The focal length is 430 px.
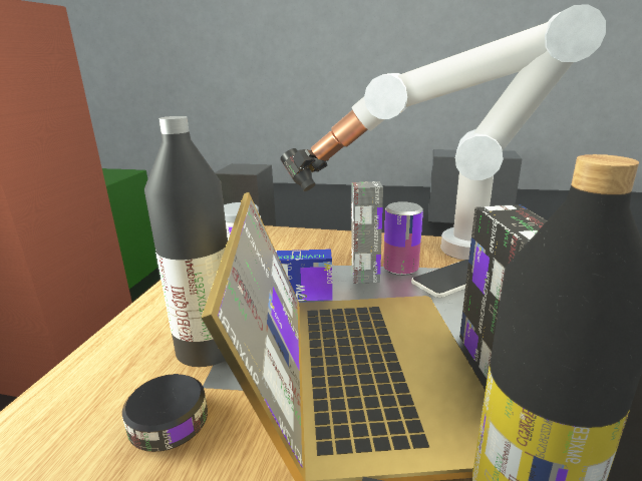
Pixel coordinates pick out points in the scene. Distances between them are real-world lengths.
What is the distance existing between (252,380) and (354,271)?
1.382 ft

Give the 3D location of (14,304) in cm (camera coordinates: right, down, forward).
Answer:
(-100.5, 20.9, 141.3)

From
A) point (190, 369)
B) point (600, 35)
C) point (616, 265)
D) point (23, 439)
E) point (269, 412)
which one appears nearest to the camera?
point (616, 265)

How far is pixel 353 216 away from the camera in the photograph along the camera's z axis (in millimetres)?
716

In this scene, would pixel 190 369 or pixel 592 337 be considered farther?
pixel 190 369

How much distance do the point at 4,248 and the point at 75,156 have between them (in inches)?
14.72

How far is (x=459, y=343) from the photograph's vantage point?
0.597 meters

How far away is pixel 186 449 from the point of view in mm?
445

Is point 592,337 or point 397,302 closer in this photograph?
point 592,337

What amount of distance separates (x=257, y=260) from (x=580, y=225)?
35.1 centimetres

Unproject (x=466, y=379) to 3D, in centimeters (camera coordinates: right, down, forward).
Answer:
(17.4, 16.5, 51.3)

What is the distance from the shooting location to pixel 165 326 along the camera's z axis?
0.655 meters

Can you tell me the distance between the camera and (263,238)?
1.938 feet

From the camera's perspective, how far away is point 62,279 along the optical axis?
1.468 m

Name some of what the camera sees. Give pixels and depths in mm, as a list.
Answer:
- bottle [567,337]: 247 mm
- laptop [343,372]: 528 mm
- phone [443,280]: 750 mm

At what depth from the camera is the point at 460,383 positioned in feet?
1.662

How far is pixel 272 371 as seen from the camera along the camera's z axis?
0.413 metres

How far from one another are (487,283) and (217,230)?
0.327 m
